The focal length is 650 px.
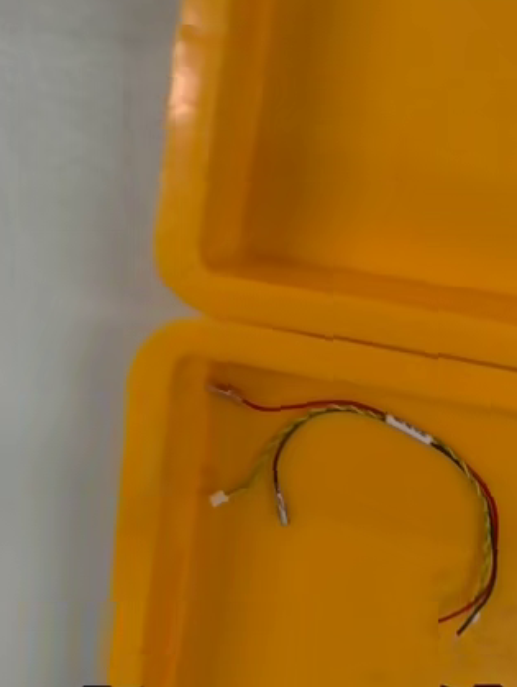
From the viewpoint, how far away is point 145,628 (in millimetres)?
268

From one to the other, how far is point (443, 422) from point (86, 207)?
19.1 centimetres

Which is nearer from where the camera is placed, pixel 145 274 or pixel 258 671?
pixel 145 274

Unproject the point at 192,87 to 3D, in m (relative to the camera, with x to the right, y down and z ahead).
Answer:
(-0.022, -0.085, 0.224)

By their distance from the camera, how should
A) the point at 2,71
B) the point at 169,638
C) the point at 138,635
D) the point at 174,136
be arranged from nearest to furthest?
the point at 174,136
the point at 138,635
the point at 2,71
the point at 169,638

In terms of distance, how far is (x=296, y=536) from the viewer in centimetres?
31.6

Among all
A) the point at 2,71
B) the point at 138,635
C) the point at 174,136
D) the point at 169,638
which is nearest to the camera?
the point at 174,136

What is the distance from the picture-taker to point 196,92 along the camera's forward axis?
224 millimetres

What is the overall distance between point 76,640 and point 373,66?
324 mm

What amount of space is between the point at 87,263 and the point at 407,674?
0.26 m

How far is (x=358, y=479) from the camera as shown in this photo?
30.6 centimetres

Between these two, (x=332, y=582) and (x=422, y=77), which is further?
(x=332, y=582)

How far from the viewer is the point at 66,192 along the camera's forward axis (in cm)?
30.3

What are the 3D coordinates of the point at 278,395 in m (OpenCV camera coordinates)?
(0.009, 0.025, 0.305)

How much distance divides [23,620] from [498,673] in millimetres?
255

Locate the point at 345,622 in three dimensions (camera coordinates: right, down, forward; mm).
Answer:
(44, 143, 320)

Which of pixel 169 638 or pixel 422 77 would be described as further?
pixel 169 638

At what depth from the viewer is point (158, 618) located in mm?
295

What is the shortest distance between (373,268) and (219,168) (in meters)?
0.09

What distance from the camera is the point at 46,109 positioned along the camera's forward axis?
300 millimetres

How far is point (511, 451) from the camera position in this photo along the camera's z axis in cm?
29.3

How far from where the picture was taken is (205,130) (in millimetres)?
226

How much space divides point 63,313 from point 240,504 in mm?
125
